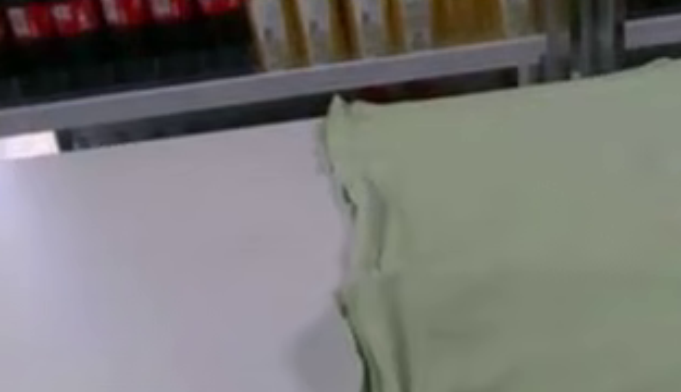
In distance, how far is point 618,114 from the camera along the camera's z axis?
502 millimetres

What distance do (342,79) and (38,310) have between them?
0.791 meters

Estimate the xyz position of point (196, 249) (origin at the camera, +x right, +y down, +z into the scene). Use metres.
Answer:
(-0.081, 0.031, 0.410)

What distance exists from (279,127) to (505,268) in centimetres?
28.3

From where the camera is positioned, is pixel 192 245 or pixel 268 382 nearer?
pixel 268 382

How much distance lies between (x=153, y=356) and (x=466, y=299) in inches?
5.57

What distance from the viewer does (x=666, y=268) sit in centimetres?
31.8

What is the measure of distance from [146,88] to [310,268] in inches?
32.89

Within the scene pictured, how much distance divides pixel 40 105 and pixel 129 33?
0.175 meters

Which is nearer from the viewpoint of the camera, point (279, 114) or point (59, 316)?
point (59, 316)

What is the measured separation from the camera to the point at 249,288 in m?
0.360

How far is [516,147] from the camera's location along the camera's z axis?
0.474m

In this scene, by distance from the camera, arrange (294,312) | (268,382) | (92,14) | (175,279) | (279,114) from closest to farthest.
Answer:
1. (268,382)
2. (294,312)
3. (175,279)
4. (92,14)
5. (279,114)

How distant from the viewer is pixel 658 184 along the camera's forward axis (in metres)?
0.399

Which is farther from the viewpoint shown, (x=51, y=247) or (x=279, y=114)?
(x=279, y=114)

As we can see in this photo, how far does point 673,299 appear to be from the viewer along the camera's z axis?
29.5 cm

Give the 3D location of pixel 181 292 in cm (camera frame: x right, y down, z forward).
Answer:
(-8.0, 5.0, 36.6)

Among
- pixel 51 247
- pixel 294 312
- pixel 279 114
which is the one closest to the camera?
pixel 294 312

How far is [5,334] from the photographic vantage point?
1.163 feet

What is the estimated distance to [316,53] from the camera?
111.6 centimetres

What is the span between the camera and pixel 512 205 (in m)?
0.402

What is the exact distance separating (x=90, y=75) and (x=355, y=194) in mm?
832

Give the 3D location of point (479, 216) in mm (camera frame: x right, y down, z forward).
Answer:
(78, 12, 397)
